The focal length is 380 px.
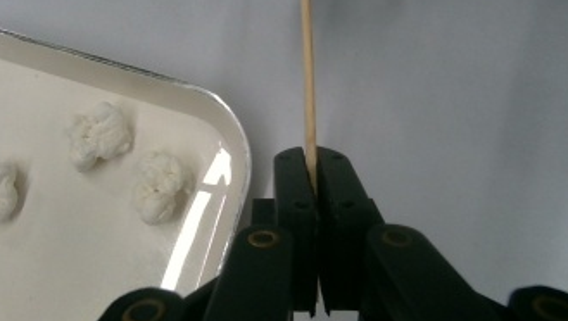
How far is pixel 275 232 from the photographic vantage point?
73mm

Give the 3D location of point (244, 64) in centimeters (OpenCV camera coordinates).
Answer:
(-1.6, -3.9, 15.1)

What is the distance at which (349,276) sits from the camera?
0.251 ft

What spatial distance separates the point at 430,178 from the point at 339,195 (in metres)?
0.075

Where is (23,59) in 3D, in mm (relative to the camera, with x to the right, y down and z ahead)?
(-105, -41, 145)

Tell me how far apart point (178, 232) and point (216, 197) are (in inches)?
0.77

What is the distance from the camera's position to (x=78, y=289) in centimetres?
14.1

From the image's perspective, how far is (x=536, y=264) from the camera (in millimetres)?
139

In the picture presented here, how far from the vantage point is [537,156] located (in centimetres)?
14.3

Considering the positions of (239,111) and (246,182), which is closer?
(246,182)

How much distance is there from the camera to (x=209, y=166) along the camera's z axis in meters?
0.143

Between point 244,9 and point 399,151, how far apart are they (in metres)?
0.084

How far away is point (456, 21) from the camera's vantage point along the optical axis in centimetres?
14.9

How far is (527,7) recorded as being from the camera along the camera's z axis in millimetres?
149

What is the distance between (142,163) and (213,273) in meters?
0.049

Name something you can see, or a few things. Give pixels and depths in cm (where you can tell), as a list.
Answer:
- thin wooden skewer (308, 62)
- tray (187, 95): 13.5 cm
